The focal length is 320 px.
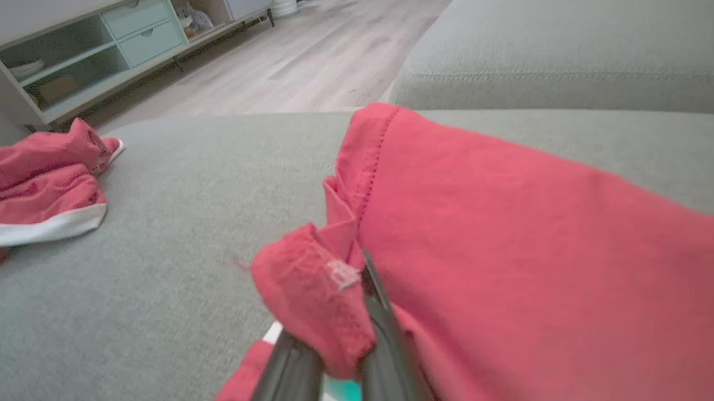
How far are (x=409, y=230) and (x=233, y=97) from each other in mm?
1671

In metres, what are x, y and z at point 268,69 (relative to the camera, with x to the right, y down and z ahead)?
(-0.504, -0.742, 1.837)

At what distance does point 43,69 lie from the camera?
1.47 m

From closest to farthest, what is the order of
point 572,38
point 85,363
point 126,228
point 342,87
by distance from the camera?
point 85,363 → point 126,228 → point 572,38 → point 342,87

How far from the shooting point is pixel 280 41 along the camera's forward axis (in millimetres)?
2281

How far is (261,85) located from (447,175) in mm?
1693

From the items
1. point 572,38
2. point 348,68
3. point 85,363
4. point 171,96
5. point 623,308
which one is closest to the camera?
point 623,308

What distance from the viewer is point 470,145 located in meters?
0.16

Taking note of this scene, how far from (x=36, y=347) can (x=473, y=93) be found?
50.9 cm

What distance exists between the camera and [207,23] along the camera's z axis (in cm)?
231.8

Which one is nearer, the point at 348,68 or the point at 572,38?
the point at 572,38

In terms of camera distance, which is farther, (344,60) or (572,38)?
(344,60)

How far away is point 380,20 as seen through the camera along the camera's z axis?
2203 mm

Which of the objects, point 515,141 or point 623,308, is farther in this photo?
point 515,141

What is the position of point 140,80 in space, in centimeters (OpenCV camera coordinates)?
(-155.9, -86.7, 224.9)

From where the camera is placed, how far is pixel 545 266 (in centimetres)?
12.6

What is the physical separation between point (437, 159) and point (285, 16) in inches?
132.49

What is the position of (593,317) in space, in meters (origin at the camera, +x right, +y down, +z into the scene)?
(0.085, 0.042, 0.112)

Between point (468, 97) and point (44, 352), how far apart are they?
0.50 meters

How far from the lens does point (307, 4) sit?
3.30m

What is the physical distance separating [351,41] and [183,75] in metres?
1.14

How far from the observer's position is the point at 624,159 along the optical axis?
0.20 metres

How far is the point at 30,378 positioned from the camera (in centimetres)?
14.4
